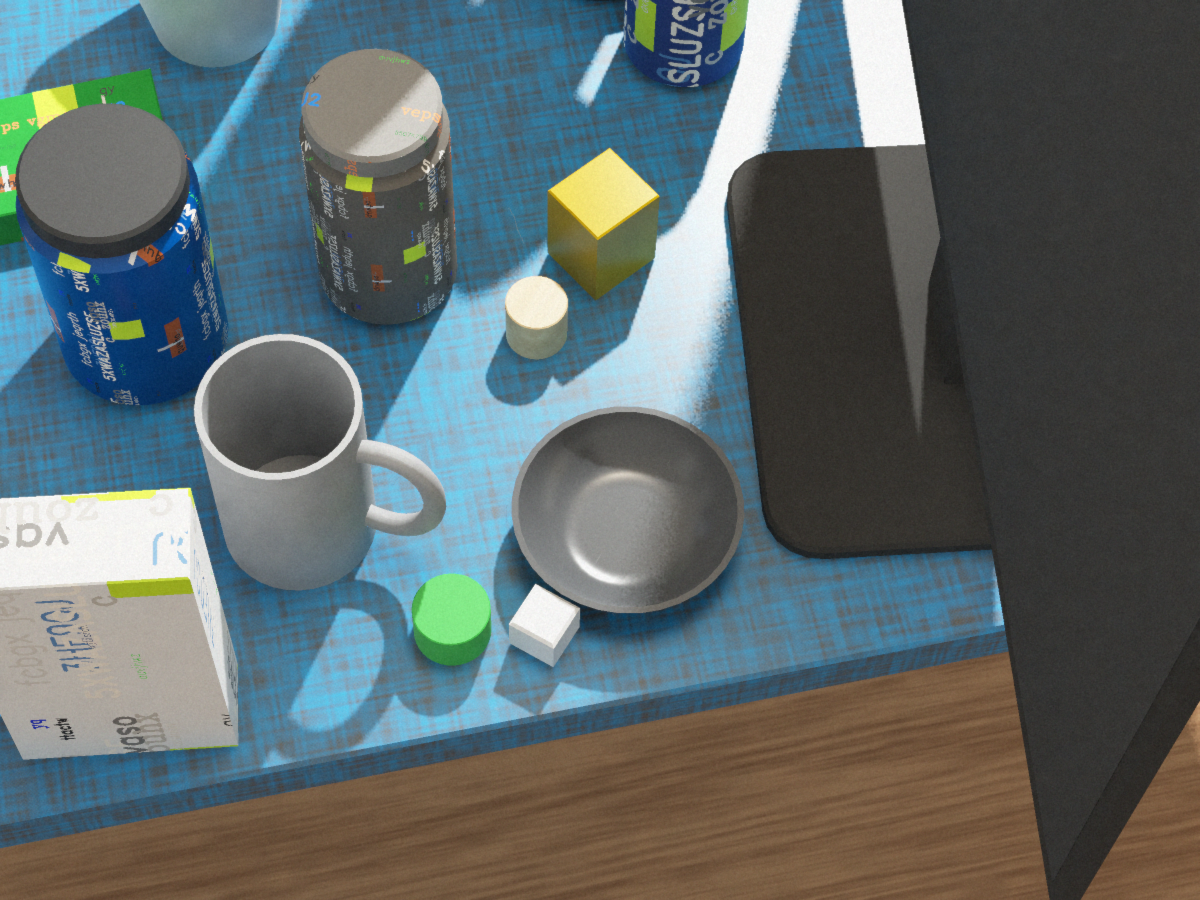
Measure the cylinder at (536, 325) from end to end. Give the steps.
Real size ~ 3.8 cm
Endpoints: (536, 276), (536, 358)
Apparent size = 358 - 276 = 82 px
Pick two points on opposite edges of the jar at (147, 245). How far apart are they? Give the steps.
Real size ~ 7.6 cm
Endpoints: (38, 282), (207, 225)
Apparent size = sqrt((207 - 38)**2 + (282 - 225)**2) = 178 px
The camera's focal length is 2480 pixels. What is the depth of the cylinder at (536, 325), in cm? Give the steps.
Depth = focal length * real size / apparent size = 2480 * 3.8 / 82 = 114.9 cm
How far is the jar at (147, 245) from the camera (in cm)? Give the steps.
Depth = focal length * real size / apparent size = 2480 * 7.6 / 178 = 105.9 cm
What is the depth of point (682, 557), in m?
1.11
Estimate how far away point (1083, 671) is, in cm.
87.3
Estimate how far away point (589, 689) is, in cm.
108.5
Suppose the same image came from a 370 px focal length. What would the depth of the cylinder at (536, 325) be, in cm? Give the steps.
Depth = focal length * real size / apparent size = 370 * 3.8 / 82 = 17.1 cm
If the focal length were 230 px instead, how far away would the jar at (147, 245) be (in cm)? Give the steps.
Depth = focal length * real size / apparent size = 230 * 7.6 / 178 = 9.8 cm
